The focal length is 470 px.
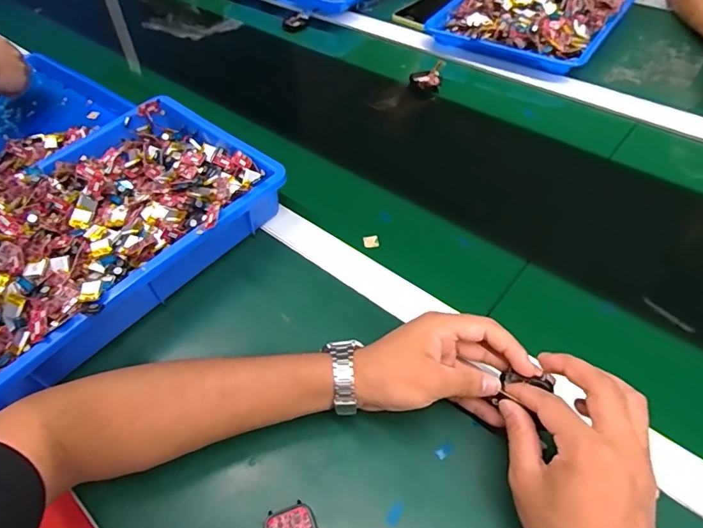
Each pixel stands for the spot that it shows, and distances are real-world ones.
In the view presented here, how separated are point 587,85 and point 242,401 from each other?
2.084 ft

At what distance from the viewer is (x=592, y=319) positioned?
588mm

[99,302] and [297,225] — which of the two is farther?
[297,225]

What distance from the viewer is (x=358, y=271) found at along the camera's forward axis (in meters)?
0.61

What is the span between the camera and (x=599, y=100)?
2.266ft

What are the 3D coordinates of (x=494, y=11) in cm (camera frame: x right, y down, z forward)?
(21.5, -38.4, 74.5)

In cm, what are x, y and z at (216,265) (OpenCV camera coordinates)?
(-14.7, 0.2, 49.8)

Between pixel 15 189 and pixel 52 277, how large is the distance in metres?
0.13

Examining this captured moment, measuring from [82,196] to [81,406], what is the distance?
0.815ft

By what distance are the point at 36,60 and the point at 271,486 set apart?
77.9cm

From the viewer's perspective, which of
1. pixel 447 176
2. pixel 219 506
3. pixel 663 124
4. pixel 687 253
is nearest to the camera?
pixel 219 506

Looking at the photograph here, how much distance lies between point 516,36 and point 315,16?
0.34 metres

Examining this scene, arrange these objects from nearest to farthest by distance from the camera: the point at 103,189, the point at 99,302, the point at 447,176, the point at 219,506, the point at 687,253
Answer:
the point at 219,506, the point at 99,302, the point at 103,189, the point at 687,253, the point at 447,176

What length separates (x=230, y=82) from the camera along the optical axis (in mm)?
1795

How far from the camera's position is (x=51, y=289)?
0.40 metres

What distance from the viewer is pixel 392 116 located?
115.0 cm

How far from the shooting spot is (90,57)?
1.11 meters

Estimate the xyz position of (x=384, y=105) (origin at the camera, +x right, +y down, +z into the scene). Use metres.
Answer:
(0.075, -0.375, 1.129)

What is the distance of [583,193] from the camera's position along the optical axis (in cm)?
108.0

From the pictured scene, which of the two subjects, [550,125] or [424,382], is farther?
[550,125]

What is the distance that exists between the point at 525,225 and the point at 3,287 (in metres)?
1.06

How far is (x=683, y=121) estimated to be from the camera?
0.66m

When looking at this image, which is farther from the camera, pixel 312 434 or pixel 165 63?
pixel 165 63
